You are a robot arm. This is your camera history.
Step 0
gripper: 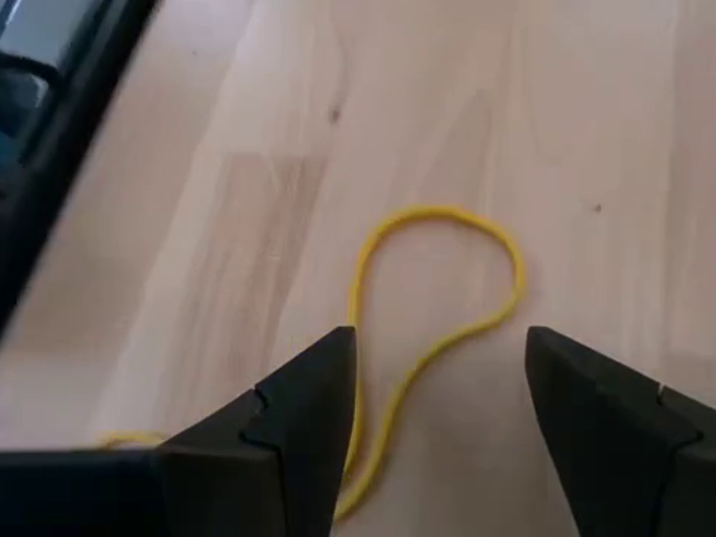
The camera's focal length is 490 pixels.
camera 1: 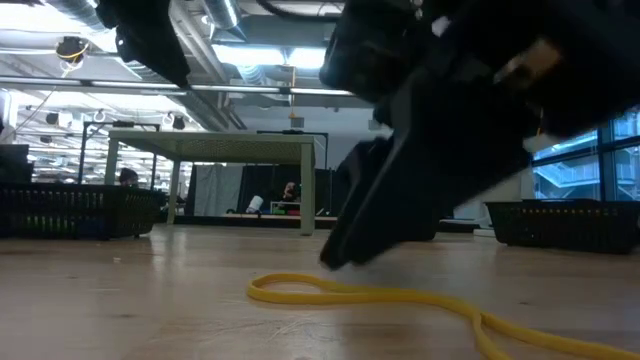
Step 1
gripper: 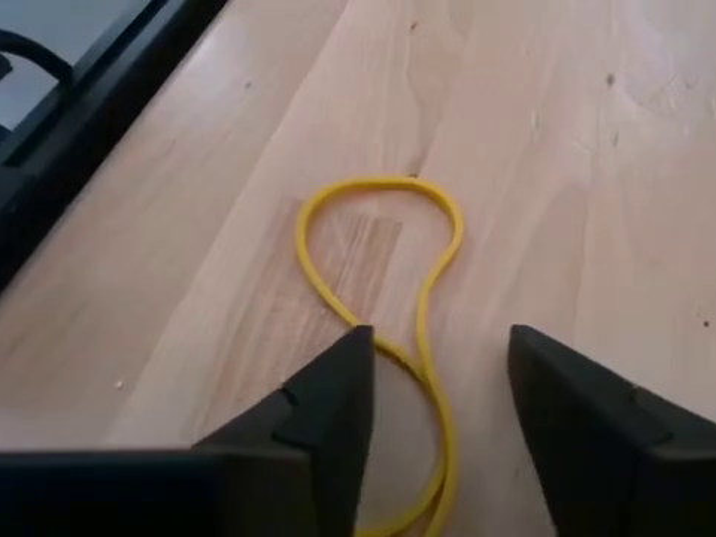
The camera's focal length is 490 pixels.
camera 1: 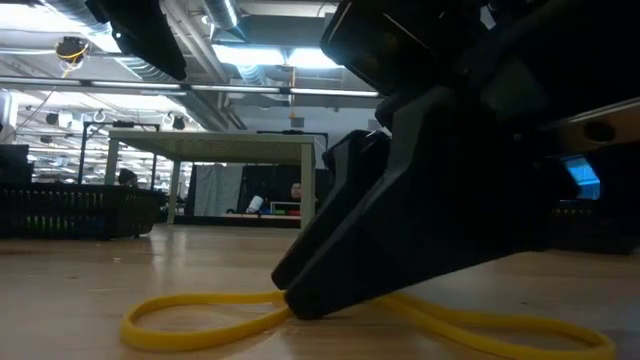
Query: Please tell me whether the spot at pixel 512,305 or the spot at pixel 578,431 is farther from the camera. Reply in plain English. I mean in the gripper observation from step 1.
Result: Looks like the spot at pixel 512,305.
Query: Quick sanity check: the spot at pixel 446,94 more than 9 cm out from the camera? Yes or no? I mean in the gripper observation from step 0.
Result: yes
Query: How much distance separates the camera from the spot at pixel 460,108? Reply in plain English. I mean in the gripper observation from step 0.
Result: Somewhere near 14.3 cm.
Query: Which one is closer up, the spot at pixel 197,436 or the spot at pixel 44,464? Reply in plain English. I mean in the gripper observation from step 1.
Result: Looks like the spot at pixel 44,464.
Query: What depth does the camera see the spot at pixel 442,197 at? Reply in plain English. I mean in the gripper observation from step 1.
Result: 11.1 cm, roughly.
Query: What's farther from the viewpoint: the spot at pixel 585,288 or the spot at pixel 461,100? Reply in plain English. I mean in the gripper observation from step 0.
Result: My answer is the spot at pixel 461,100.
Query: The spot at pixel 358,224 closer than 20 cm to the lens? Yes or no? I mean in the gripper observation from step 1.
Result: yes
